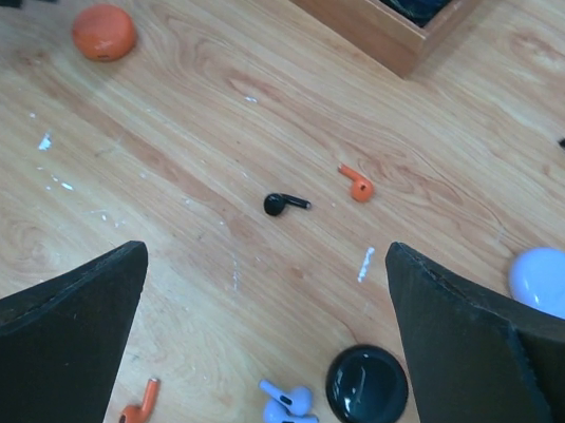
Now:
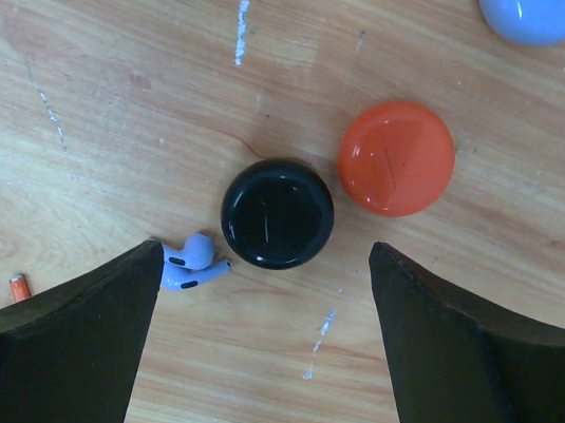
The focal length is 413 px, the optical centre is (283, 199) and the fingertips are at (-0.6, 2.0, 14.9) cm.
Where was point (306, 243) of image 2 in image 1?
[383, 410]
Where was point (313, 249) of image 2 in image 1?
[389, 418]
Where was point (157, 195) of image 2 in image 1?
[281, 349]
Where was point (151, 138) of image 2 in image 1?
[291, 309]
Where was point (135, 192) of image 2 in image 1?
[266, 342]
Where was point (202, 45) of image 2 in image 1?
[340, 264]
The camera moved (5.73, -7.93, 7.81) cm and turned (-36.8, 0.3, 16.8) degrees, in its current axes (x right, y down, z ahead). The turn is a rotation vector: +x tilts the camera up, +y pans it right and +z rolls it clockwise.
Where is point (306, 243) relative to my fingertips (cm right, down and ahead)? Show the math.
Same point in image 1: (383, 410)
Lens distortion: small
Without the rotation = (383, 410) rotated by (36.8, -0.3, -16.8) degrees = (387, 97)
Disparity in y = 97 - 243 = -146 px
Pixels from centre = 97 - 199 = -102 px
Depth = (focal length · move down - pixels from centre · move ahead) / disparity = (413 · (-7.93) - (-102) · 7.81) / (-146) = (-3275.09 - (-796.62)) / (-146) = -2478.47 / (-146) = 17.0 cm
Right of the camera = (x - centre x) · depth / focal length = (306 - 283) · 17.0 / 413 = 0.9 cm
Down from the camera = (y - centre y) · depth / focal length = (243 - 199) · 17.0 / 413 = 1.8 cm
From the fingertips = (right, down, depth) - fingertips = (0.9, 1.8, 17.0) - (-0.6, 2.0, 14.9) = (1.5, -0.2, 2.1) cm
Between the fingers? maybe
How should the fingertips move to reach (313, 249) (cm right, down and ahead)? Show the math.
Same point in image 1: (389, 418)
Lens distortion: small
Without the rotation = (389, 418) rotated by (36.8, -0.3, -16.8) degrees = (394, 102)
Disparity in y = 102 - 249 = -147 px
Pixels from centre = 102 - 199 = -97 px
Depth = (focal length · move down - pixels from centre · move ahead) / disparity = (413 · (-7.93) - (-97) · 7.81) / (-147) = (-3275.09 - (-757.57)) / (-147) = -2517.52 / (-147) = 17.1 cm
Right of the camera = (x - centre x) · depth / focal length = (313 - 283) · 17.1 / 413 = 1.2 cm
Down from the camera = (y - centre y) · depth / focal length = (249 - 199) · 17.1 / 413 = 2.1 cm
From the fingertips = (right, down, depth) - fingertips = (1.2, 2.1, 17.1) - (-0.6, 2.0, 14.9) = (1.8, 0.1, 2.2) cm
Between the fingers? maybe
